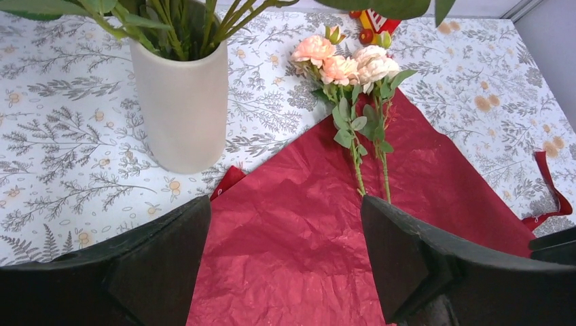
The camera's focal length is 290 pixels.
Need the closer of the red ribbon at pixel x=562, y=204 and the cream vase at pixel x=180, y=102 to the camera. the cream vase
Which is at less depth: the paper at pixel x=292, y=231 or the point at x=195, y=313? the point at x=195, y=313
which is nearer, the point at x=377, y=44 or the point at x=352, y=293 the point at x=352, y=293
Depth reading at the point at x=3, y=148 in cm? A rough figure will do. 35 centimetres
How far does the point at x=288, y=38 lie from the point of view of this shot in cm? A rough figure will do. 53 centimetres
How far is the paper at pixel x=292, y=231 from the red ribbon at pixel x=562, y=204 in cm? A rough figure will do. 56 centimetres
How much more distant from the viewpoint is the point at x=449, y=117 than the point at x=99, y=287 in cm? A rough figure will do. 51 centimetres
